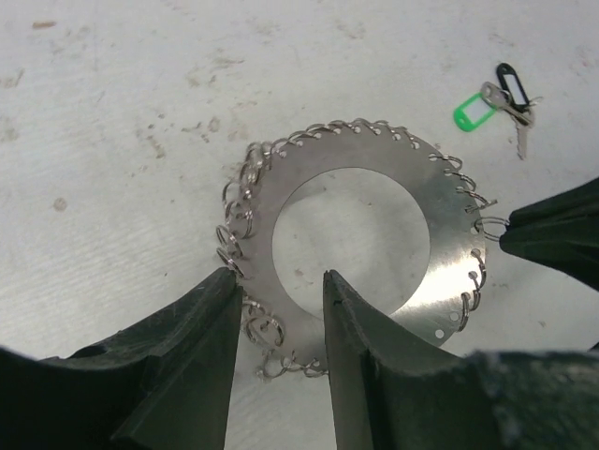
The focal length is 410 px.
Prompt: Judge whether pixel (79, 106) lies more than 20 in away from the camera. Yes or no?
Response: No.

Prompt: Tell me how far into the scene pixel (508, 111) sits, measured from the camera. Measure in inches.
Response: Maybe 13.7 in.

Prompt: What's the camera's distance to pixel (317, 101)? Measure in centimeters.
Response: It's 28.6 cm away.

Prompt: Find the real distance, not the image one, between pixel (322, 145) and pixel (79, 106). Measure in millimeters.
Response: The distance is about 142 mm.

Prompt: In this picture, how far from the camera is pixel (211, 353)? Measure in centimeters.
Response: Its depth is about 10.4 cm.

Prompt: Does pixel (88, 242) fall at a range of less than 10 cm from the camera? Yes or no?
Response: No.

